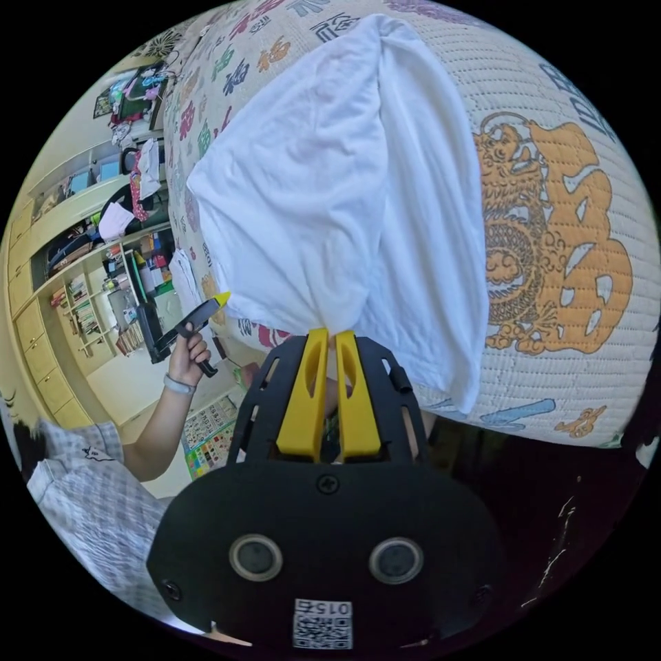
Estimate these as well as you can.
**Question:** Say which is more distant from the camera: point (487, 411) or point (198, 376).
**Answer:** point (198, 376)

**Question:** Say which is more distant from the camera: point (495, 253) or point (217, 352).
**Answer:** point (217, 352)

**Question:** Say which is more distant from the camera: point (438, 299) or point (275, 409).
**Answer:** point (438, 299)

